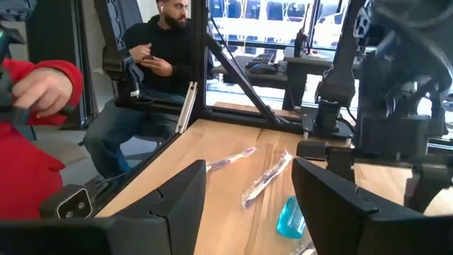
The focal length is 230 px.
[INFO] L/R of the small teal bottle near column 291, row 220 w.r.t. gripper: right
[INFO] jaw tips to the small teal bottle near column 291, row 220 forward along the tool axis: 154 mm
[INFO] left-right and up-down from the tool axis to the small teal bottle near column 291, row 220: right 73 mm; down 176 mm
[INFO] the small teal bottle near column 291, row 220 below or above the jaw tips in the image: below
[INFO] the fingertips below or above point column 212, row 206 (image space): above
